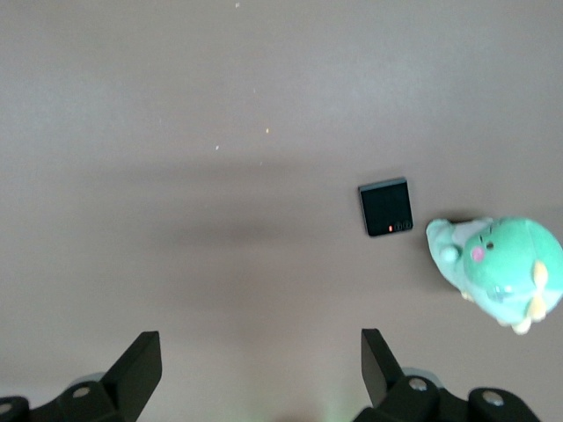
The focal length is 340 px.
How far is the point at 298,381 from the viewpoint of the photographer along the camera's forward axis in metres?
0.62

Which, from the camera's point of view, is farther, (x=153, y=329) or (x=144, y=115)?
(x=153, y=329)

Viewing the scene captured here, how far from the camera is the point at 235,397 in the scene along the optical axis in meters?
0.64

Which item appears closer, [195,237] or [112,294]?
[195,237]

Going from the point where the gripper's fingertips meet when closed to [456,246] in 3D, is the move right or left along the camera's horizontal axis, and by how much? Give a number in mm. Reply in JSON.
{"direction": "right", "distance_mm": 233}

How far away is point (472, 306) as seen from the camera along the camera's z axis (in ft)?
1.80

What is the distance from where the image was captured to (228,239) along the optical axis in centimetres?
56.2

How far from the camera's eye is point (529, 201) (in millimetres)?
498

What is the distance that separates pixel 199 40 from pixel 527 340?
70.0 centimetres

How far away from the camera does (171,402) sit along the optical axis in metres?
0.66

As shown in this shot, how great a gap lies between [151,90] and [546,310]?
586 millimetres

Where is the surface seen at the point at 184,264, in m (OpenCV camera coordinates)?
(-0.170, 0.088, 0.580)

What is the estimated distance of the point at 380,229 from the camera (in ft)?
1.73

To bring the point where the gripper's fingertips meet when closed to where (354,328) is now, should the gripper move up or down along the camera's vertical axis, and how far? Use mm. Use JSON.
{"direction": "down", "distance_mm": 138}

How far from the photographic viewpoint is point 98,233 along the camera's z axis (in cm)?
58.3

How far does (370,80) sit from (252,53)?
0.17 metres

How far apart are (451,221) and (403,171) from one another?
0.357ft

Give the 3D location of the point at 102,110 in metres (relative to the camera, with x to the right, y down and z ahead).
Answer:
(-0.284, -0.160, 0.529)

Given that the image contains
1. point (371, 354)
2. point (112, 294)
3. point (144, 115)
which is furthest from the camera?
point (112, 294)

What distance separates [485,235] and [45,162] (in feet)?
2.17

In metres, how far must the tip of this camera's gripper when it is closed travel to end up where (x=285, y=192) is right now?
0.38

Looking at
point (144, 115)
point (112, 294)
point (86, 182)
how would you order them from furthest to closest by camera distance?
point (112, 294)
point (86, 182)
point (144, 115)

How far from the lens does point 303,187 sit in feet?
1.73

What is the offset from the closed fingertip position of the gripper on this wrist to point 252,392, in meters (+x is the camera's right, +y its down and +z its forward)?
(-0.048, 0.278, 0.469)

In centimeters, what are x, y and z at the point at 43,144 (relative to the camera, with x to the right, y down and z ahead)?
(-39.4, -11.1, 55.3)

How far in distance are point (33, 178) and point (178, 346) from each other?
0.39m

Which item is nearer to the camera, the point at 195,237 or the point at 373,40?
the point at 373,40
